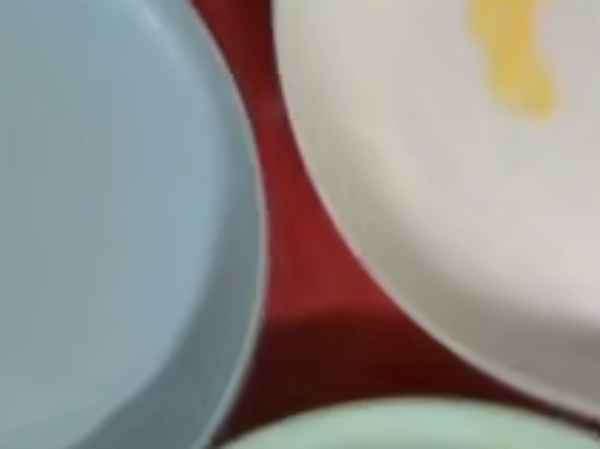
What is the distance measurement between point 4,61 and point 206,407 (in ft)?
0.337

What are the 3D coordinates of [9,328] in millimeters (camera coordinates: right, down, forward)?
(-79, 28, 243)

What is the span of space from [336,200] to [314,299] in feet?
0.119

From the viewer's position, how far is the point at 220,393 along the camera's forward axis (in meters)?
0.232

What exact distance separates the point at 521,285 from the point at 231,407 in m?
0.077

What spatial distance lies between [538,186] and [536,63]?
0.028 m

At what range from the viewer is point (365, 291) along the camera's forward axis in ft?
0.766

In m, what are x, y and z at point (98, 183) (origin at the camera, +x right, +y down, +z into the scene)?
(-0.052, -0.011, 0.234)

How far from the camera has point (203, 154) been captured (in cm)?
22.7

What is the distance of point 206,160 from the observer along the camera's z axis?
0.746 feet

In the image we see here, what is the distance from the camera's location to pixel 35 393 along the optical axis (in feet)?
0.807

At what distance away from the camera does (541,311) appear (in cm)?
22.7

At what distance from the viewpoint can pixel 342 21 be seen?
0.207m

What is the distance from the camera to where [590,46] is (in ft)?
0.703

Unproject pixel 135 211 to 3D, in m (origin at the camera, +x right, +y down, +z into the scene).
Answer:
(-0.043, -0.003, 0.234)

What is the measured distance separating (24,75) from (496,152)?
11.8cm

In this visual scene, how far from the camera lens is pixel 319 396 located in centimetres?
23.7

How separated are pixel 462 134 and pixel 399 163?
16 mm
